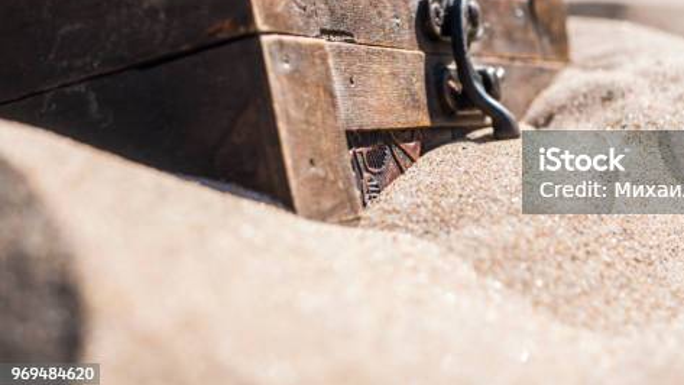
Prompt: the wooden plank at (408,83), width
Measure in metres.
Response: 0.018 m

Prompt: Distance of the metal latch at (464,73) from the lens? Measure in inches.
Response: 16.0 in

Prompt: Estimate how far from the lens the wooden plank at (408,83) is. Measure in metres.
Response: 0.392 m

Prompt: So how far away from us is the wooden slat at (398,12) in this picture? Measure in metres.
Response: 0.398 m

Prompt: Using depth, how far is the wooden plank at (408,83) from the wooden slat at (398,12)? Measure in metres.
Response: 0.019 m

